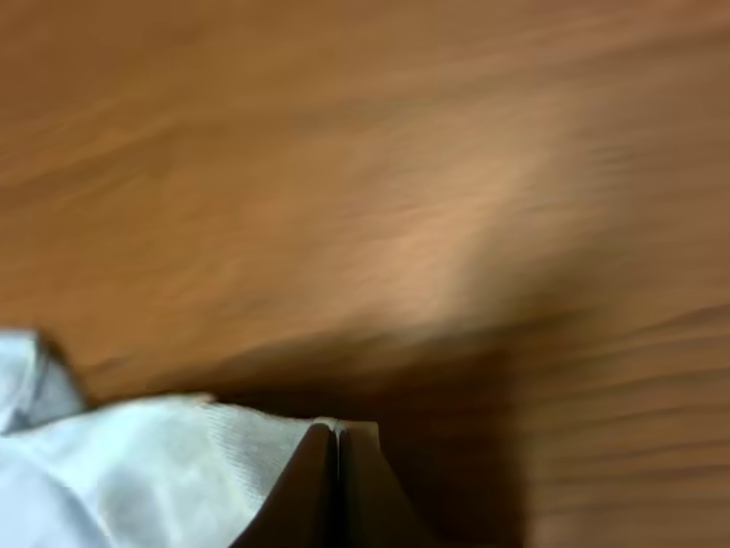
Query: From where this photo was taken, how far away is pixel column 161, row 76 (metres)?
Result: 0.218 m from the camera.
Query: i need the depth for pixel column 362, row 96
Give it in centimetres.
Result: It's roughly 19.5 cm from the lens.
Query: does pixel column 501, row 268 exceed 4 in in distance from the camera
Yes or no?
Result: Yes.
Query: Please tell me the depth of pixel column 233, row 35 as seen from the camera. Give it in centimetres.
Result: Estimated at 20.8 cm.
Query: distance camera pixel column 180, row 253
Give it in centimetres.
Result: Around 21.8 cm.
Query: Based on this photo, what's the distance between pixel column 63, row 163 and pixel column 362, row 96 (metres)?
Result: Somewhere around 0.154 m.
